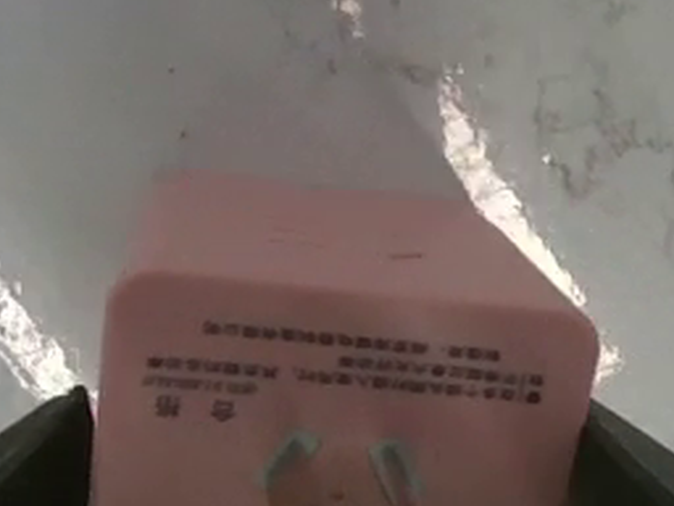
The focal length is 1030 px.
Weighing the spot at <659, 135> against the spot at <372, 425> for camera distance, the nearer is the spot at <372, 425>.
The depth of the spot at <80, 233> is 17.3 centimetres.
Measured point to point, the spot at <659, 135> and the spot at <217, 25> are 7.7 centimetres apart.
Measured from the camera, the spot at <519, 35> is 17.0 centimetres away.
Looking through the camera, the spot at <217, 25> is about 16.4 centimetres away.
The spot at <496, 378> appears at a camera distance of 12.3 centimetres.
